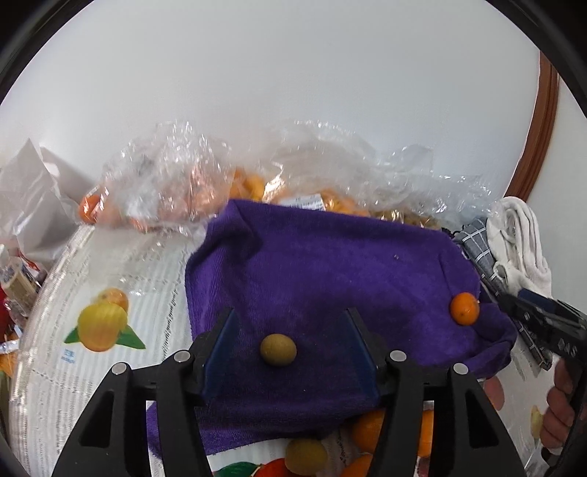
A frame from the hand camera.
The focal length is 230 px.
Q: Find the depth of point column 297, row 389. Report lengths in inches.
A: approx. 5.4 inches
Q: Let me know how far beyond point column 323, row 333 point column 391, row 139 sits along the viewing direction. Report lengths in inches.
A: approx. 5.7 inches
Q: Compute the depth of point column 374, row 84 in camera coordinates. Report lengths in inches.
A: approx. 10.1 inches
